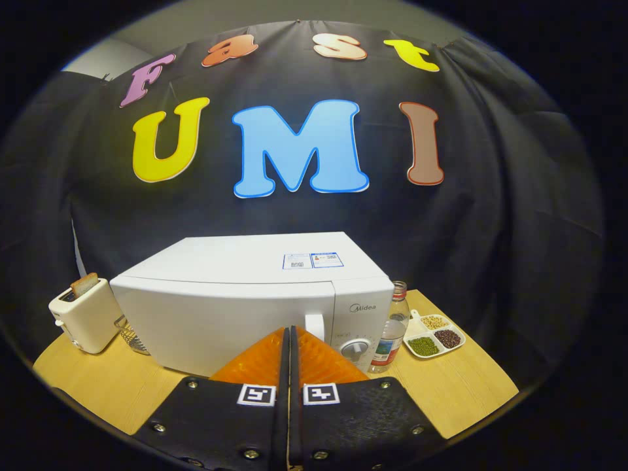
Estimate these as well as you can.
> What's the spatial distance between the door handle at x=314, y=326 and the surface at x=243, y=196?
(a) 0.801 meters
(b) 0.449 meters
(b) 0.449 meters
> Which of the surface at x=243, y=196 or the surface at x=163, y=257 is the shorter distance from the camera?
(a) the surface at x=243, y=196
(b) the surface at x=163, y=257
(b) the surface at x=163, y=257
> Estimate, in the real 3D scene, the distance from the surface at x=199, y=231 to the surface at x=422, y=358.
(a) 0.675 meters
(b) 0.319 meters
(a) 0.675 meters
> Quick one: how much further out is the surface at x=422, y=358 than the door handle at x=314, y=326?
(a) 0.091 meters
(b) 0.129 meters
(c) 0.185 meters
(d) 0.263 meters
(b) 0.129 meters
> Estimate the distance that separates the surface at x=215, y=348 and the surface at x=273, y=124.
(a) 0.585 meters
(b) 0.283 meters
(a) 0.585 meters
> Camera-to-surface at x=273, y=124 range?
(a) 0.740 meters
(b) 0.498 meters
(b) 0.498 meters
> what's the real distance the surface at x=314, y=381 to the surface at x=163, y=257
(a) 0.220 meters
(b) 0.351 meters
(b) 0.351 meters
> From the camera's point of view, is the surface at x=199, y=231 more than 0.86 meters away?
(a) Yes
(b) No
(b) No
